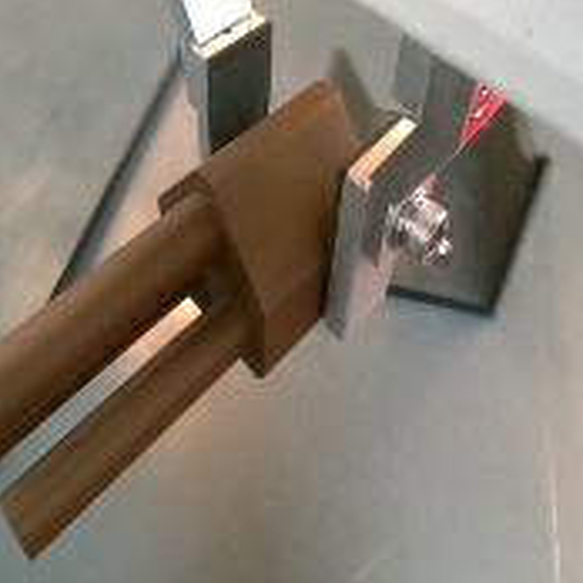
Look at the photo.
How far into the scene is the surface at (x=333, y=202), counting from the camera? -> 13.2 centimeters
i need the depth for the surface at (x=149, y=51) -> 37.1 centimeters
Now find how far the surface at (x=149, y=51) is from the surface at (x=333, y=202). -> 28.4 centimeters
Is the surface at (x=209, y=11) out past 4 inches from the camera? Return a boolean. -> true
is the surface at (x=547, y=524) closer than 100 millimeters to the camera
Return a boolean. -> false
